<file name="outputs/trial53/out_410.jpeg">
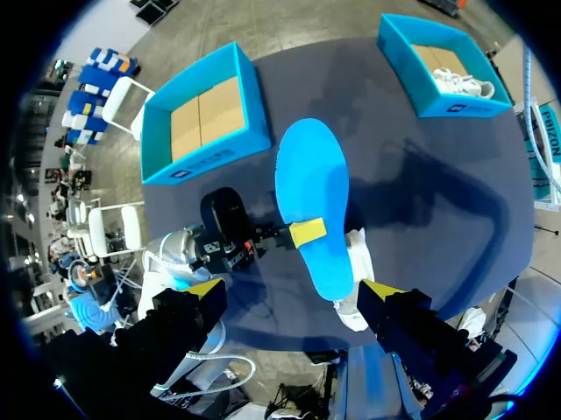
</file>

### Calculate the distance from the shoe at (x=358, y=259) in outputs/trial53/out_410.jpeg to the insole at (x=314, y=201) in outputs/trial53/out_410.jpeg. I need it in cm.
Estimated: 22.6 cm.

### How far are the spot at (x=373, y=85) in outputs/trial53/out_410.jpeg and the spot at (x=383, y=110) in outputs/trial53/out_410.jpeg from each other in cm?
roughly 8.5 cm

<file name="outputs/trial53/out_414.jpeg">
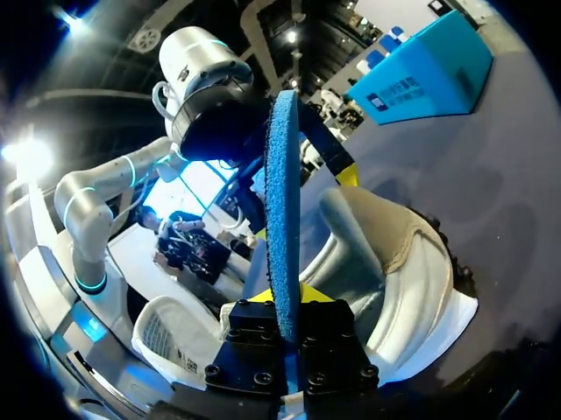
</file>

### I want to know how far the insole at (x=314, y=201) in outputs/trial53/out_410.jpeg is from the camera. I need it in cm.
The insole at (x=314, y=201) in outputs/trial53/out_410.jpeg sits about 21.4 cm away.

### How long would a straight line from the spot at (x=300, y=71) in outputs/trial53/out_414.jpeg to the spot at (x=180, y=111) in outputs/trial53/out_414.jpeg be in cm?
Close to 763.6 cm.

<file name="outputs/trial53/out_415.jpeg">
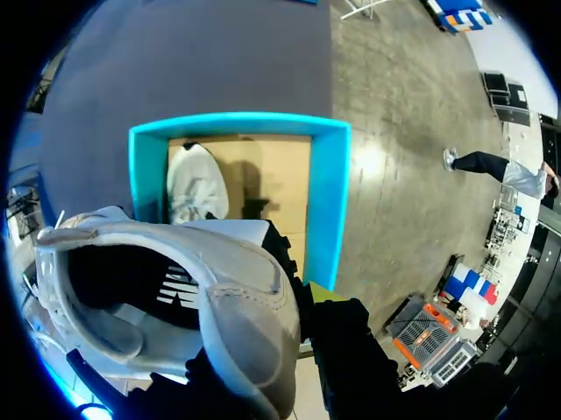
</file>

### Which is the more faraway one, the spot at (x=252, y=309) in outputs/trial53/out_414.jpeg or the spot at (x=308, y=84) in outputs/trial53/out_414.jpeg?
The spot at (x=308, y=84) in outputs/trial53/out_414.jpeg is farther.

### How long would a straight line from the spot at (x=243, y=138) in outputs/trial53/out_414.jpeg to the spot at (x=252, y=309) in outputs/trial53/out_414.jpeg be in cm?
I get 13.9 cm.

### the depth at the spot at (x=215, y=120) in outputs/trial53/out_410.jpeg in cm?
I'd say 47.3 cm.

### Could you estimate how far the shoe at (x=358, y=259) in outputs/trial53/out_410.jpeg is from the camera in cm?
I'd say 37.2 cm.

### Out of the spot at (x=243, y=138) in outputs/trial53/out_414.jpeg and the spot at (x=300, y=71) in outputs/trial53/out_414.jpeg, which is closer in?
The spot at (x=243, y=138) in outputs/trial53/out_414.jpeg sits closer.

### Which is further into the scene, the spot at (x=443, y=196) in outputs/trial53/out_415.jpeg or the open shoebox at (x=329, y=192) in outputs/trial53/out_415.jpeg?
The spot at (x=443, y=196) in outputs/trial53/out_415.jpeg lies farther out.

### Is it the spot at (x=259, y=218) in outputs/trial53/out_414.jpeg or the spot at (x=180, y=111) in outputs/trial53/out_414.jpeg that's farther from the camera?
The farther one is the spot at (x=259, y=218) in outputs/trial53/out_414.jpeg.

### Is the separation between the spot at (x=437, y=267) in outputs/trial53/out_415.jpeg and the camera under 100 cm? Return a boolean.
False

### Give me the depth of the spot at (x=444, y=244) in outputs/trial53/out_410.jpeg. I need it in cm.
It's roughly 37.6 cm from the lens.

